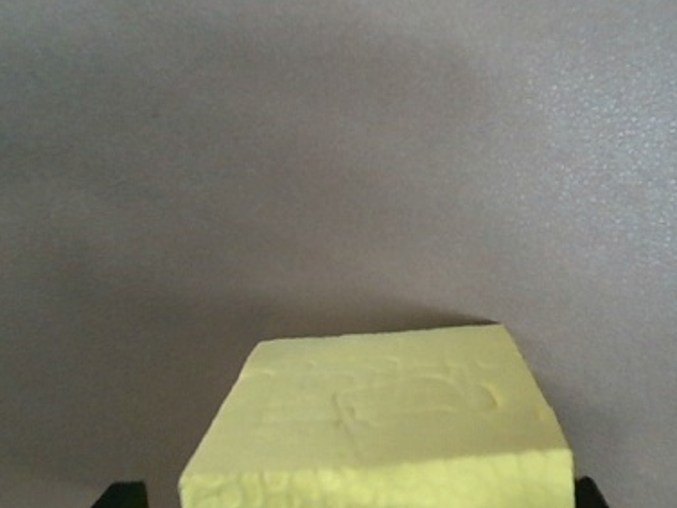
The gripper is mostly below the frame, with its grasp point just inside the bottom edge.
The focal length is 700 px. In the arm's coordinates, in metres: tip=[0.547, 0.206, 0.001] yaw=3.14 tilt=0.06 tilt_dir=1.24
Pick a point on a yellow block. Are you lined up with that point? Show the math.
Yellow block: pixel (379, 480)
Where the gripper would land: (356, 477)
Gap right in the picture ≈ 0.009 m
Gap up in the picture ≈ 0.034 m
Picture right, in the arm's axes = (cos(yaw), sin(yaw)) = (cos(3.14), sin(3.14)) = (-1.000, 0.002)
Picture up, in the arm's axes = (-sin(yaw), cos(yaw)) = (-0.002, -1.000)
Move = gap right × picture right + gap up × picture up = 0.009 × (-1.000, 0.002) + 0.034 × (-0.002, -1.000) = (-0.009, -0.034) m
Goal = tip + move = (0.547, 0.206) + (-0.009, -0.034) = (0.538, 0.172) m
Distance to move = √((-0.009)² + (-0.034)²) = 0.035 m
Lined up (within 0.02 m)? 0.035 ≥ 0.02, so no
